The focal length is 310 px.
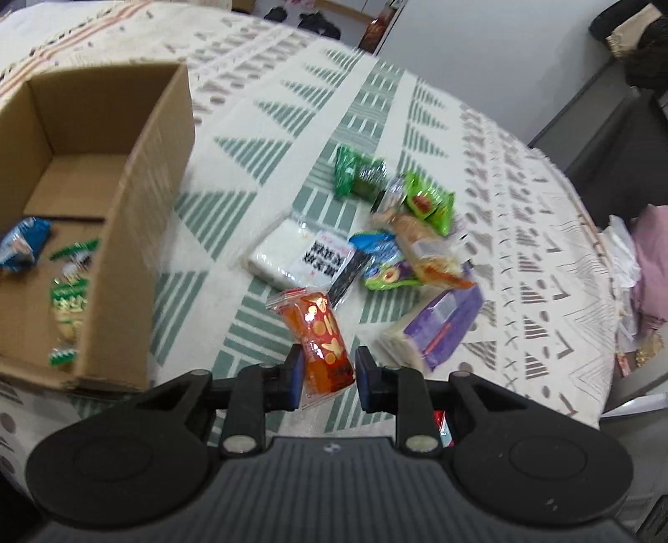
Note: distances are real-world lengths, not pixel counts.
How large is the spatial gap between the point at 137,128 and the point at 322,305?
198 mm

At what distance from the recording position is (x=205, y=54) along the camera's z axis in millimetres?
341

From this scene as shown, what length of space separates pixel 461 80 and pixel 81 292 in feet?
5.279

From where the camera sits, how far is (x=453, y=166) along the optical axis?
1.217 ft

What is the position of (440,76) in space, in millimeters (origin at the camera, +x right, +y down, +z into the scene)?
(528, -975, 1201)

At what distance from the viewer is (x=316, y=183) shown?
274 millimetres

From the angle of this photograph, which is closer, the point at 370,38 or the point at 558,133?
the point at 558,133

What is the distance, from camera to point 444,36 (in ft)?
3.347

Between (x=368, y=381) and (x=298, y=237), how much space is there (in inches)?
5.16

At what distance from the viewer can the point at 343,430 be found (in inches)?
7.37

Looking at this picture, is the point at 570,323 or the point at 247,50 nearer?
the point at 570,323

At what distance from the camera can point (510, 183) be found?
413 mm

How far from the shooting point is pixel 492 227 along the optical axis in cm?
34.3

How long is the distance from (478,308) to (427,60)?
1.441 meters

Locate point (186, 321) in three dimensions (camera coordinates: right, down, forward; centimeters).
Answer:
(-9.3, 2.8, 18.3)

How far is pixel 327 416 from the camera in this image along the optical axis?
0.188 meters

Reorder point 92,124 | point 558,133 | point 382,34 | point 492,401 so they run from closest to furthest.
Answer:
point 492,401 → point 92,124 → point 558,133 → point 382,34

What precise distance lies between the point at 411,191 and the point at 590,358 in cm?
32.1

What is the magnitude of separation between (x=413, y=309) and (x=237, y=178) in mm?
178

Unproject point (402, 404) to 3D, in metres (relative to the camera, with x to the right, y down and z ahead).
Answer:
(0.019, 0.034, 0.077)

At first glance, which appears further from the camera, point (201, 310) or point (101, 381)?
point (201, 310)

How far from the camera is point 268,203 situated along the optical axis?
0.244m

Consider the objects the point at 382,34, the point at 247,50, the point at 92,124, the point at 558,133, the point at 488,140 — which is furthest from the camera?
the point at 382,34
